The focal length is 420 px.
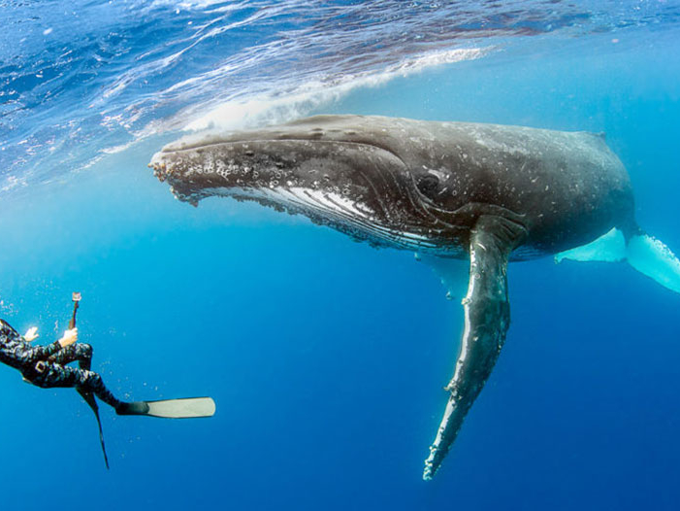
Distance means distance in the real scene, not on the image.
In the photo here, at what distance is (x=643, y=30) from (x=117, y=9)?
86.6ft

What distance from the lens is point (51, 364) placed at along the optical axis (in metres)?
4.62

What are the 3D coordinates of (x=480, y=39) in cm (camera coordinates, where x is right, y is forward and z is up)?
(602, 1867, 931)

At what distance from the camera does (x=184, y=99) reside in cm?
1600

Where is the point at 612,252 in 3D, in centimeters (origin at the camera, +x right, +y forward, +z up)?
(612, 996, 8)

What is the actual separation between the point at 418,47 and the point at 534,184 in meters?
15.4

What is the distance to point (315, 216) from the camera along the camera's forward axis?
13.9 ft

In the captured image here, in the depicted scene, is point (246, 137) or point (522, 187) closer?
point (246, 137)

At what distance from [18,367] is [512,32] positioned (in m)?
20.7

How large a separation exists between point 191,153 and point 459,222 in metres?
2.56

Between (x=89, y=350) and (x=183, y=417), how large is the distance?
1.52 metres

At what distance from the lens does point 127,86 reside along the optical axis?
42.8ft

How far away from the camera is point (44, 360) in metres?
4.61

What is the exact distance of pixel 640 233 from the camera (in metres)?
9.98

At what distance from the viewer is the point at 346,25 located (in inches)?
505

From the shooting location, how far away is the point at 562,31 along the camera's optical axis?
2055 cm

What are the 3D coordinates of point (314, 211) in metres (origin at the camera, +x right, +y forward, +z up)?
(-0.25, 4.03, 0.42)

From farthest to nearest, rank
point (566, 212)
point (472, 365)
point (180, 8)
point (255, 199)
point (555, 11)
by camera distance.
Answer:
point (555, 11)
point (180, 8)
point (566, 212)
point (255, 199)
point (472, 365)

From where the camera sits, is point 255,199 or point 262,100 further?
point 262,100

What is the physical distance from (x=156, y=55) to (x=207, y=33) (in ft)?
5.52

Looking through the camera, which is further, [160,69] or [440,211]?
[160,69]

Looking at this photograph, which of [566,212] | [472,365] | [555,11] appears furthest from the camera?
[555,11]

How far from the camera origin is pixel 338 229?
4628 millimetres
